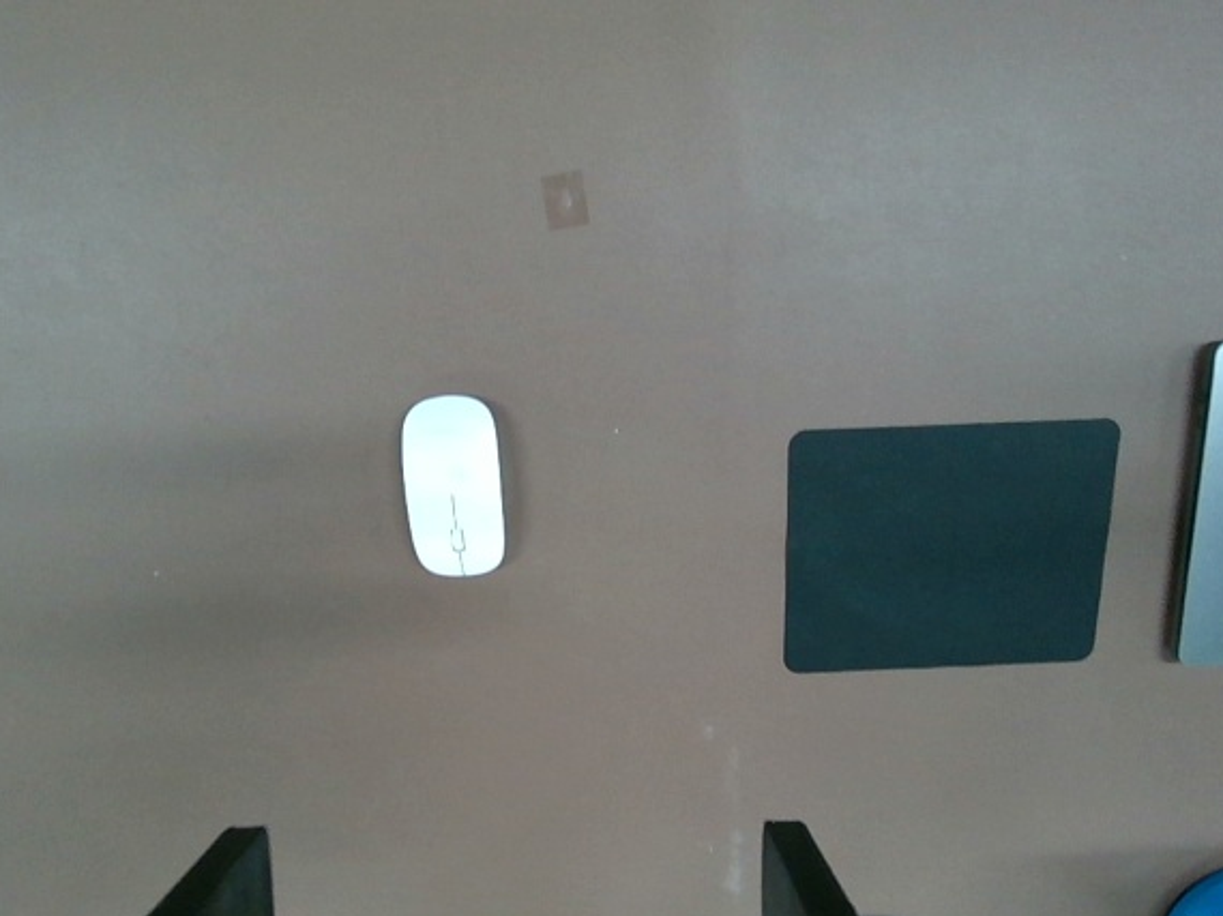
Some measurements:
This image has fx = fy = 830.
What's the mouse's width in cm? Just the number.
6.0
What is the length of the mouse at its widest or tallest, whichever is longer in cm? Just the number.
11.3
How far away does the mouse sit from the point where this was shot in cm? Just the number.
51.3
